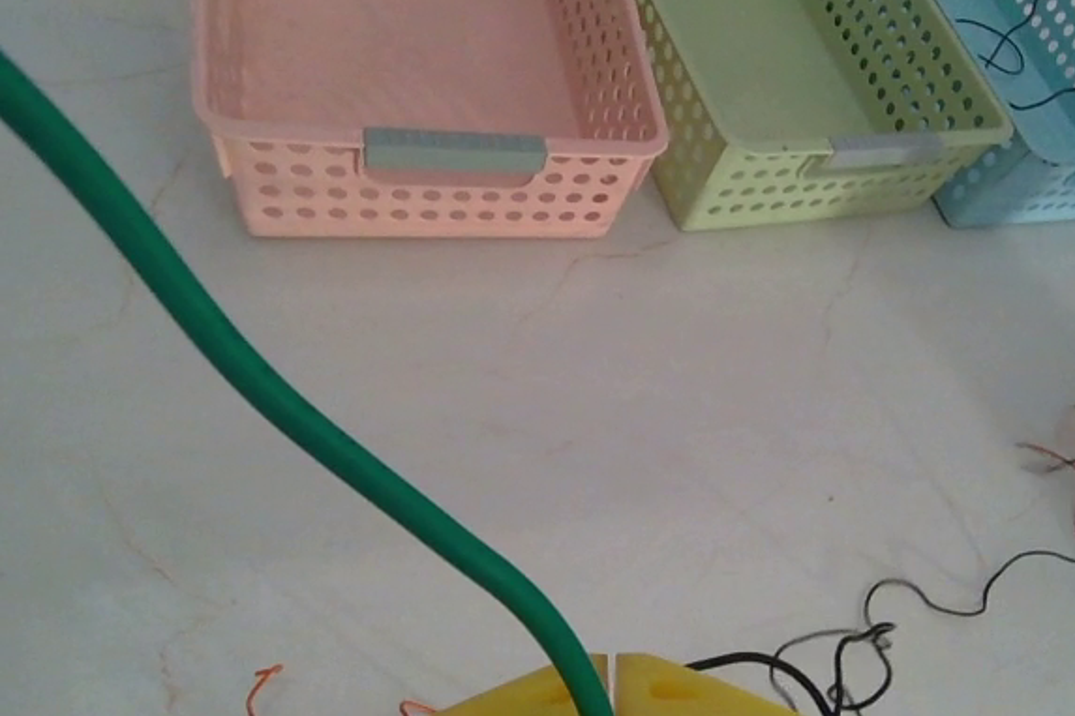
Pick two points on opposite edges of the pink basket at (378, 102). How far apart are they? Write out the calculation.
True span ≈ 20.7 cm
Edges: (196, 104), (659, 104)
Span in pixels = 659 - 196 = 463 px
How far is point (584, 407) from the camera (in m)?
0.377
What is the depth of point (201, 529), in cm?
30.4
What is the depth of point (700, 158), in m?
0.399
